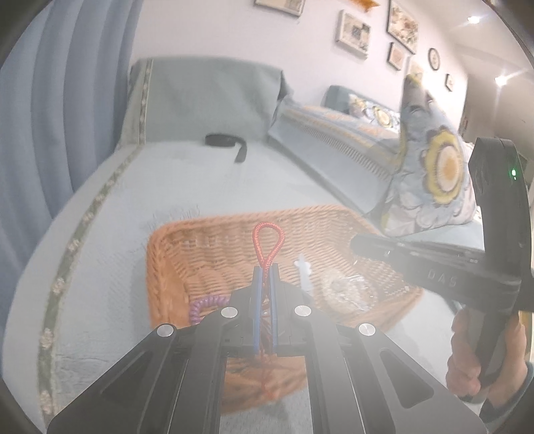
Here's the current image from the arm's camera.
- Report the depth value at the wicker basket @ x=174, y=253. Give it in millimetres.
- approximately 211 mm
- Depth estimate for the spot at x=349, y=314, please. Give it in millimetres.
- approximately 200 mm
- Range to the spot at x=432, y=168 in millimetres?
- approximately 323 mm
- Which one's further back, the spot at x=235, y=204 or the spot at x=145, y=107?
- the spot at x=145, y=107
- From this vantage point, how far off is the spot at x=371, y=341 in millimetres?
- approximately 57 mm
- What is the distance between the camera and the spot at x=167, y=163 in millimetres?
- approximately 563 mm
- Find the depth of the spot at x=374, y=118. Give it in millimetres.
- approximately 1050 mm
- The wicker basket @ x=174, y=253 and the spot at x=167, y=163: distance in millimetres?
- approximately 460 mm
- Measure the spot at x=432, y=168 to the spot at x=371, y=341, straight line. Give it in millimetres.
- approximately 443 mm
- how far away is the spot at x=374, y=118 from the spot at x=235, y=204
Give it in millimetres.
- approximately 1166 mm
